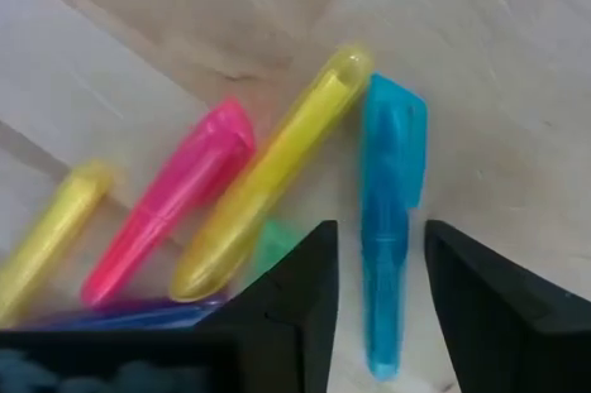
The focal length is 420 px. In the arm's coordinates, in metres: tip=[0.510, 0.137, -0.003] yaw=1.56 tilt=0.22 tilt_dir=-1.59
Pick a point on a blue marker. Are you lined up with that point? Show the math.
Blue marker: pixel (386, 250)
Going straight down, the gripper lands at: (392, 241)
Gap right in the picture ~ -0.001 m
Gap up in the picture ~ 0.002 m
Picture right, in the arm's axes = (cos(yaw), sin(yaw)) = (cos(1.56), sin(1.56)) = (0.011, 1.000)
Picture up, in the arm's axes = (-sin(yaw), cos(yaw)) = (-1.000, 0.011)
Move = gap right * picture right + gap up * picture up = -0.001 * (0.011, 1.000) + 0.002 * (-1.000, 0.011) = (-0.002, -0.001) m
Goal = tip + move = (0.510, 0.137) + (-0.002, -0.001) = (0.508, 0.136) m
Distance to move = sqrt((-0.002)**2 + (-0.001)**2) = 0.002 m
Lined up (within 0.02 m)? 0.002 < 0.02, so yes
